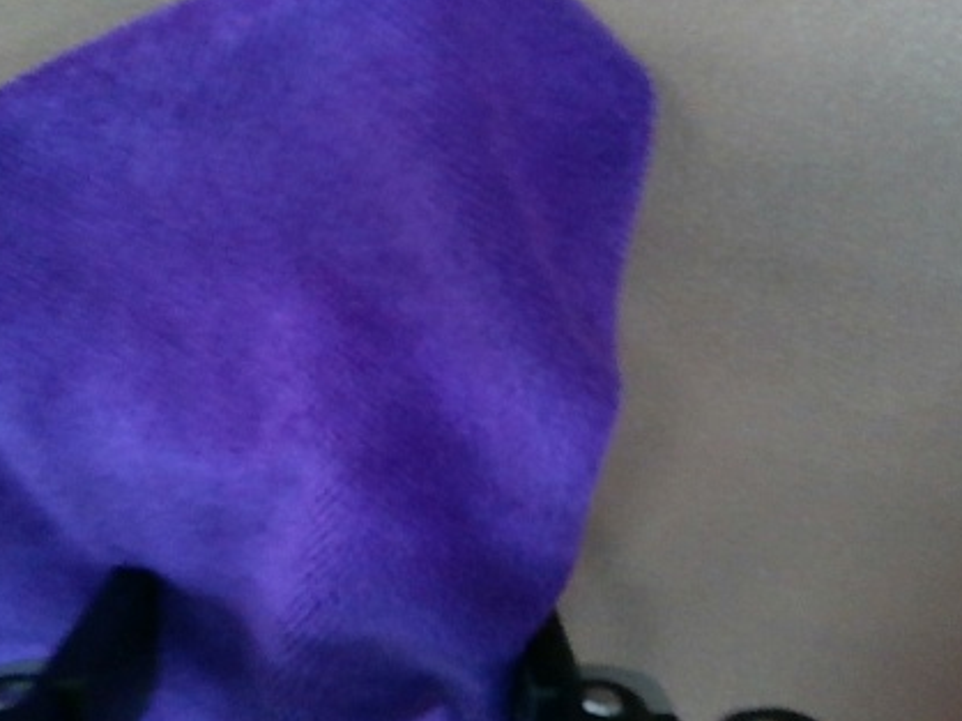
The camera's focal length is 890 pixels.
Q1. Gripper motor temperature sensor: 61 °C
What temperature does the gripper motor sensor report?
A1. 61 °C

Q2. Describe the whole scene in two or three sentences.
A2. A purple cloth fills most of the left and centre of the view, with soft folds running through it. Black gripper parts with shiny metal fasteners show along the bottom edge. Behind it all is a plain greyish-beige surface, slightly blurry.

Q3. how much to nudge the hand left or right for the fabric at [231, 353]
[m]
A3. Left 0.011 meters

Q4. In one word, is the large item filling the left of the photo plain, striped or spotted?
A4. Plain

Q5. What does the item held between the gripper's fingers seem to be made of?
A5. Soft, fuzzy fabric

